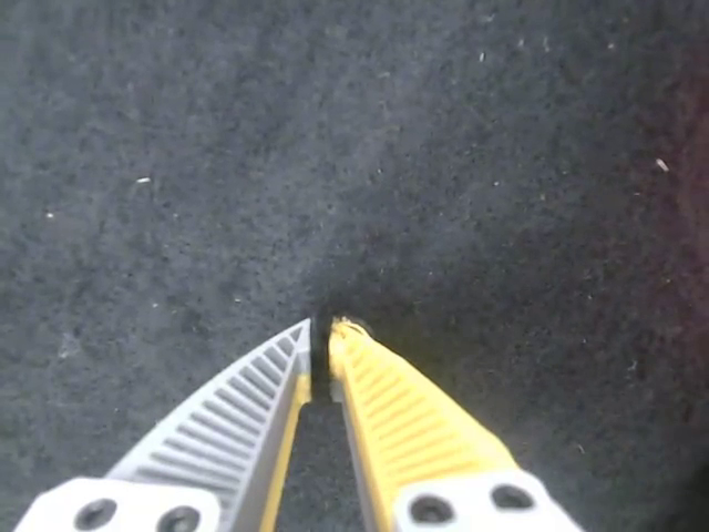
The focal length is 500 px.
[request] As seen in the photo, which lies farther from the camera: the spot at x=289, y=175 or the spot at x=101, y=493?
[reply] The spot at x=289, y=175
[request] Is the spot at x=697, y=396 nearer the camera than the spot at x=223, y=48 is?
[reply] No
[request] Calculate the distance from the spot at x=101, y=493 to the spot at x=431, y=19. Round it.
[reply] 11 cm
[request] Give me the range from the camera to the spot at x=281, y=292. Round it.
[reply] 13 cm
[request] At what distance from the camera does the spot at x=431, y=19 appear? Round it.
[reply] 11 cm
